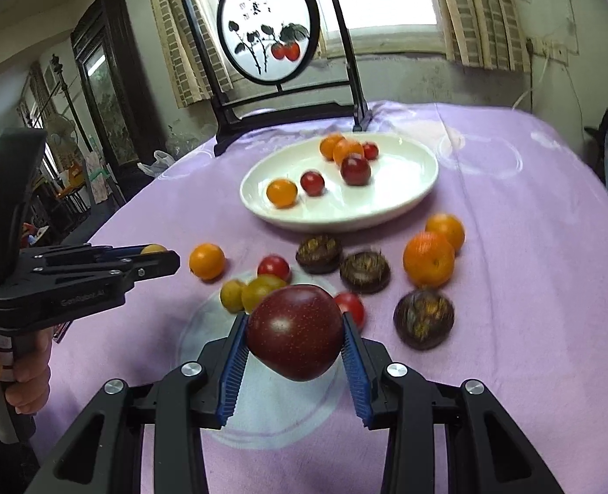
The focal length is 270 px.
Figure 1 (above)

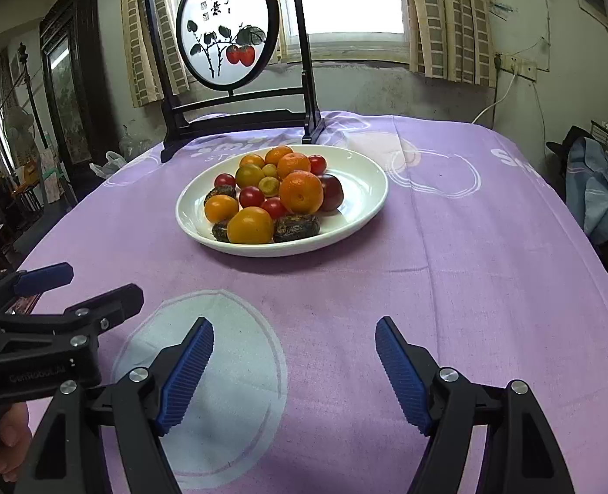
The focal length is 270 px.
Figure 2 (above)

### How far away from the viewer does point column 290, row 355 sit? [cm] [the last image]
About 18.3 centimetres from the camera.

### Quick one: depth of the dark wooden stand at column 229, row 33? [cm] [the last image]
Approximately 38.5 centimetres.

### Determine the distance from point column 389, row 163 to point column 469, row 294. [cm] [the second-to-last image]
It comes to 23.4 centimetres.

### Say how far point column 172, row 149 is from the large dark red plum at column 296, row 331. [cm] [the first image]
approx 176.8 centimetres

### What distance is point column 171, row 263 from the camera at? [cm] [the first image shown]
Estimated at 18.4 centimetres.

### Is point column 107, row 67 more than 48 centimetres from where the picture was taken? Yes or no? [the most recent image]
yes

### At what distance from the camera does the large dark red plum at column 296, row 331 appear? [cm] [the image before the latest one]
I'd say 9.5 centimetres.

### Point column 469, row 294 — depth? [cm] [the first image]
Approximately 18.5 centimetres.

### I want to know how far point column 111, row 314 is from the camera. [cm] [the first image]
It's 26.5 centimetres away.

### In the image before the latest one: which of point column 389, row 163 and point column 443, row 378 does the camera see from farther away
It's point column 389, row 163.

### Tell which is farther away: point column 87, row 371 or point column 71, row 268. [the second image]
My answer is point column 71, row 268.

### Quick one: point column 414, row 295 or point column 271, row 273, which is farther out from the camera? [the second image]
It's point column 271, row 273.

